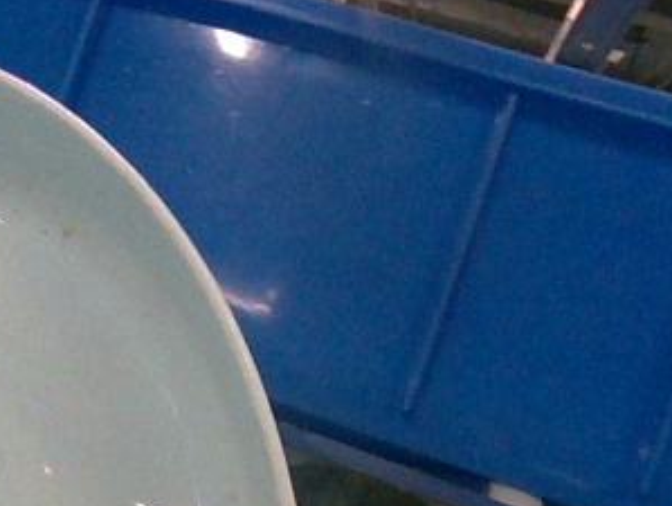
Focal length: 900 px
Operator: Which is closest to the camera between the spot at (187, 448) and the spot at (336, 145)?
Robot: The spot at (187, 448)
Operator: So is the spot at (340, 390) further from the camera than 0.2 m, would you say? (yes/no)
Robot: Yes
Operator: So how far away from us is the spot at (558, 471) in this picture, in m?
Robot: 0.392 m
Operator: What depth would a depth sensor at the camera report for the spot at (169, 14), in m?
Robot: 0.432 m
